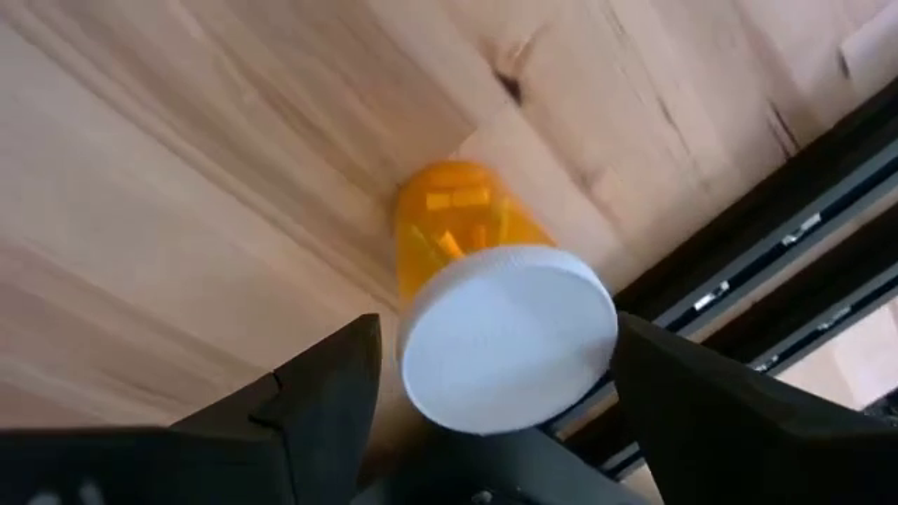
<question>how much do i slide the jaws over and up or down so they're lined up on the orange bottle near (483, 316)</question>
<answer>Left by 0.6 centimetres and up by 1.5 centimetres.</answer>
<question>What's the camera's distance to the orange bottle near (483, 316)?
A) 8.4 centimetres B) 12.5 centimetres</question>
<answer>A</answer>
